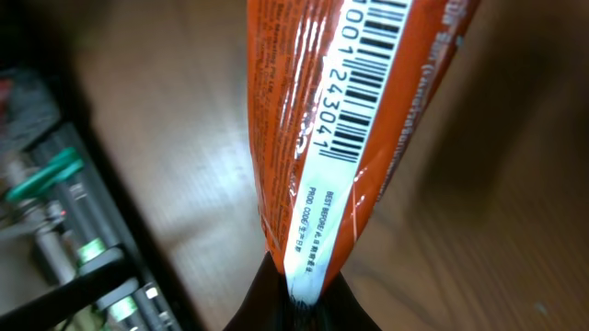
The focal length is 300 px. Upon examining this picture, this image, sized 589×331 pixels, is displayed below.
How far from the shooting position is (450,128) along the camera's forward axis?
218 millimetres

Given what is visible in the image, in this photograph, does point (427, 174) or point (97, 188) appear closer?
point (427, 174)

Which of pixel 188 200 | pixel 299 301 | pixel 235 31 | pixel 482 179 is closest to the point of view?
pixel 299 301

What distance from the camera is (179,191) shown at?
27.6 centimetres

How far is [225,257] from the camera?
0.271 meters

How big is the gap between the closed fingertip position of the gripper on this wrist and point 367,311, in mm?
184

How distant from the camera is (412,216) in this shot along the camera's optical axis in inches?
9.04

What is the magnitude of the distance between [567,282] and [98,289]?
36.6 centimetres

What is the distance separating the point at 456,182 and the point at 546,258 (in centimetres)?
8.0

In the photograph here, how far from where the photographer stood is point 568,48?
0.646 ft

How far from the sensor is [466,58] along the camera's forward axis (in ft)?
0.693

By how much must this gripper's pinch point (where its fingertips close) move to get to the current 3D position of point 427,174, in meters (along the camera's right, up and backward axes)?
(0.102, 0.027, -0.130)

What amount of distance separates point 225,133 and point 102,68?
143 millimetres

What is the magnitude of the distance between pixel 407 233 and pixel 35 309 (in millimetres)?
280

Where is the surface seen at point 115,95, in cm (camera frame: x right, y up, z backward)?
(-16.9, 6.6, -28.4)

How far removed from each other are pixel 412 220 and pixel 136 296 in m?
0.256

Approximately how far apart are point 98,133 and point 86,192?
0.058 meters

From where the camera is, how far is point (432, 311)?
0.762ft

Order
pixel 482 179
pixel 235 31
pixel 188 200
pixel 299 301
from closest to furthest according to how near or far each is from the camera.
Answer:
pixel 299 301
pixel 482 179
pixel 235 31
pixel 188 200

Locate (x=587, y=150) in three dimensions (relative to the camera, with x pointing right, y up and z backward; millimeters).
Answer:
(199, 9, -199)

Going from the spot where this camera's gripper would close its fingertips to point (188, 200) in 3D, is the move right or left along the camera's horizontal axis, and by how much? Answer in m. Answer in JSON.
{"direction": "left", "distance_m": 0.095}

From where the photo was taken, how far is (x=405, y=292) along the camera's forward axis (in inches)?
9.29

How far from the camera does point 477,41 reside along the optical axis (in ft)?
0.685

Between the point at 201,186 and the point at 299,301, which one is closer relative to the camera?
the point at 299,301

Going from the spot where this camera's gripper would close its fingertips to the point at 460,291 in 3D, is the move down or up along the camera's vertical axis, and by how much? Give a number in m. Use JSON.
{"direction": "down", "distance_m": 0.063}

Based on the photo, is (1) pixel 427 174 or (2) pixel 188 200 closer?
(1) pixel 427 174

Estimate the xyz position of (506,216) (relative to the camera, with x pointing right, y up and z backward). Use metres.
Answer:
(0.155, -0.038, -0.214)
